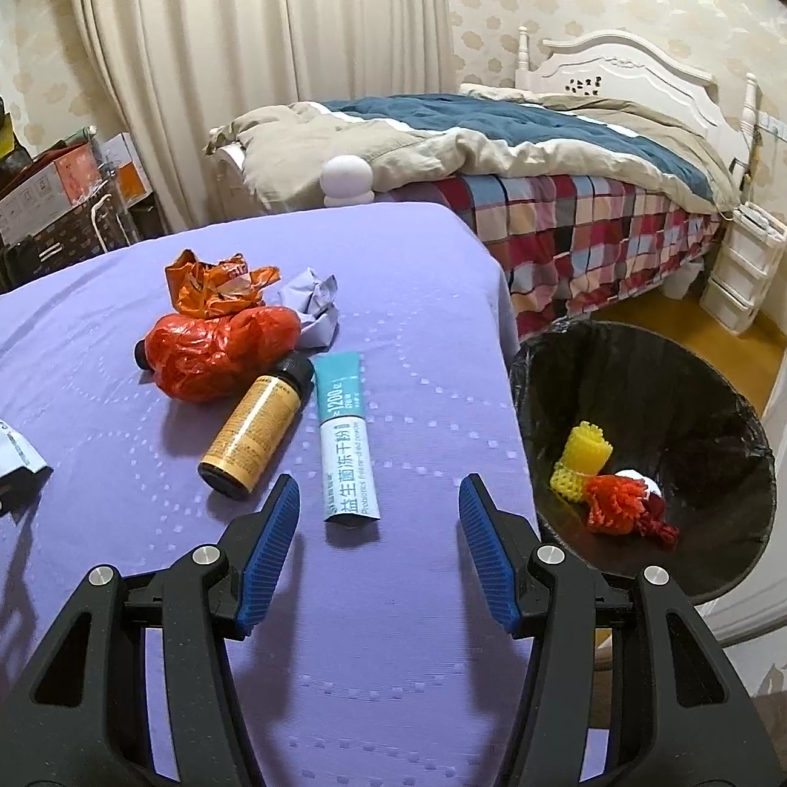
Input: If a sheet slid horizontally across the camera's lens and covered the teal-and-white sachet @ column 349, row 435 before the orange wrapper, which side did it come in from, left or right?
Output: right
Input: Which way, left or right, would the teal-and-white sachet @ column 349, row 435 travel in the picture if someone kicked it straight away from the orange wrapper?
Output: right
